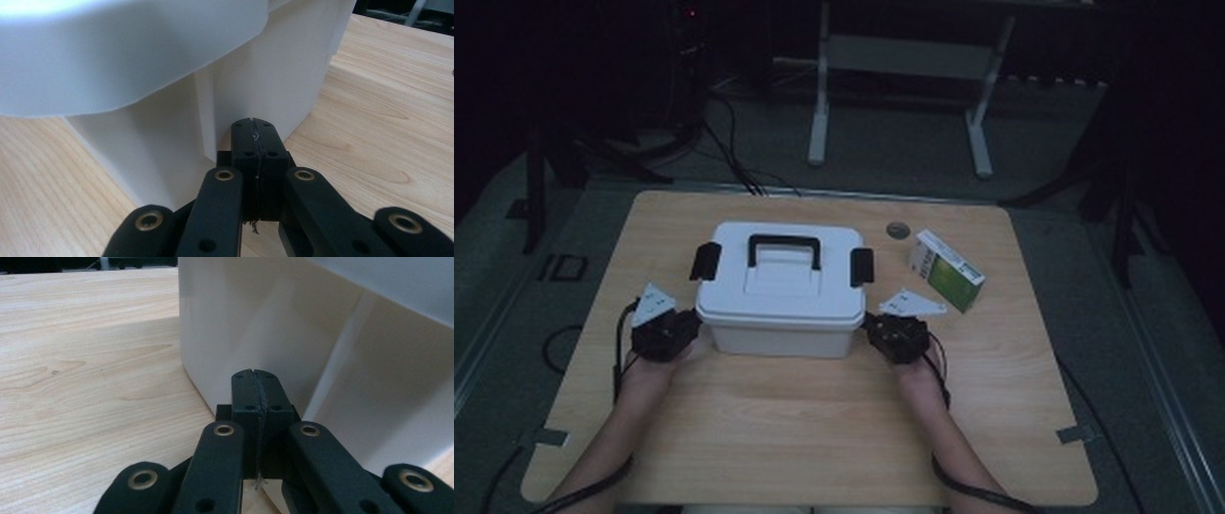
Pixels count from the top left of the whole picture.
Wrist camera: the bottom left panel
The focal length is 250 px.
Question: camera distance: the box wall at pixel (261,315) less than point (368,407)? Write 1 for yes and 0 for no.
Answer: 0

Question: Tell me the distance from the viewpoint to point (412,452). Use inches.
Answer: Point (412,452) sits about 2.7 inches away.

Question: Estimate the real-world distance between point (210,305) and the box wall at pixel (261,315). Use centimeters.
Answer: About 5.0 centimeters.

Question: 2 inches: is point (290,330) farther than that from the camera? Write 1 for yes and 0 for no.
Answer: 1

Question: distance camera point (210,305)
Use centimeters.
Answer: Around 13.3 centimeters.

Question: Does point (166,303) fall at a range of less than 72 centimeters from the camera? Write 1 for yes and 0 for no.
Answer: 1

